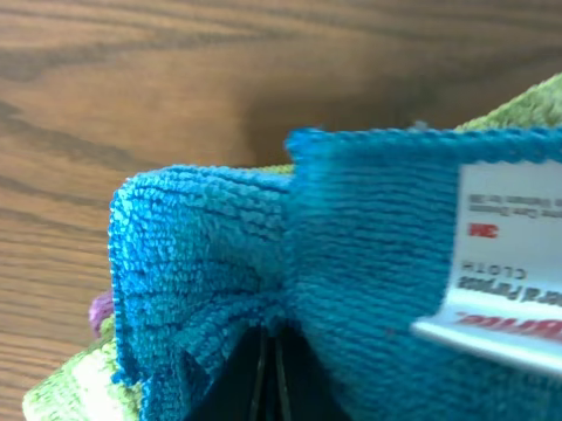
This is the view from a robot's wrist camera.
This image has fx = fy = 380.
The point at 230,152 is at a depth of 17 cm.
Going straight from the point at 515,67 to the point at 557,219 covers 10 cm.
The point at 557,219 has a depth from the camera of 8 cm.
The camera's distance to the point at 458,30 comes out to 16 cm.
